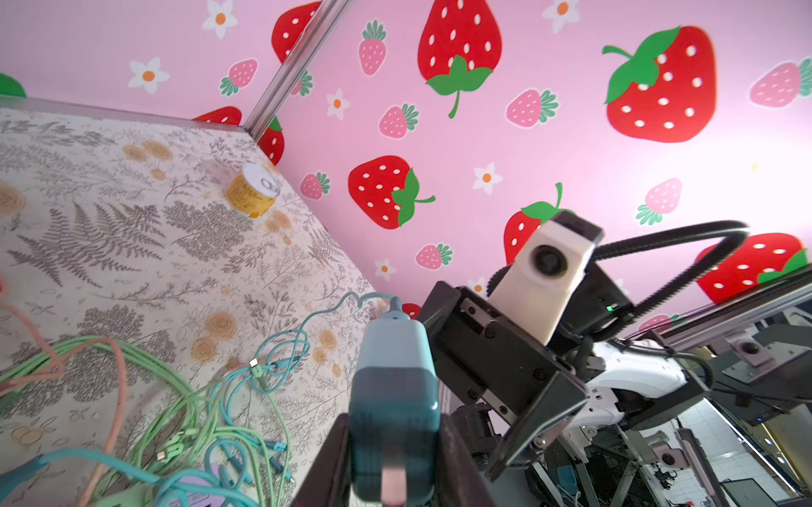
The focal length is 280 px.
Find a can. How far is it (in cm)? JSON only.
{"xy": [252, 194], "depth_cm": 50.4}
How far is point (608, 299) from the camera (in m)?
0.236
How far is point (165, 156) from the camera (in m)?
0.469
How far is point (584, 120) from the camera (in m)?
0.568
